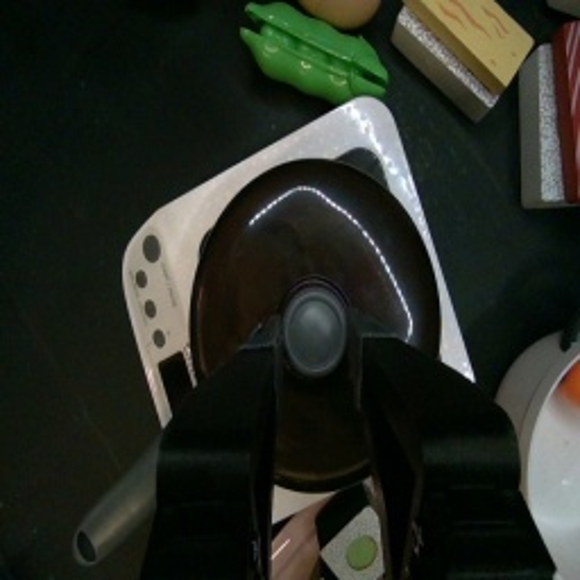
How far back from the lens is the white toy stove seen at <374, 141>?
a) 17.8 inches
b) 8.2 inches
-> b)
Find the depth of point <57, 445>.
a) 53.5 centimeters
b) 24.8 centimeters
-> b)
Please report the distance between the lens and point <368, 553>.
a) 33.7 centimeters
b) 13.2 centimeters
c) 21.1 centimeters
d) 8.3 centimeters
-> c)
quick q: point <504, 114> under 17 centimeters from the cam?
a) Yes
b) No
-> b)
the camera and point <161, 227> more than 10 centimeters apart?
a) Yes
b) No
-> a)
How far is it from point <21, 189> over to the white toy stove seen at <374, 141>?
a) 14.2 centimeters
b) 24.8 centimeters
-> b)
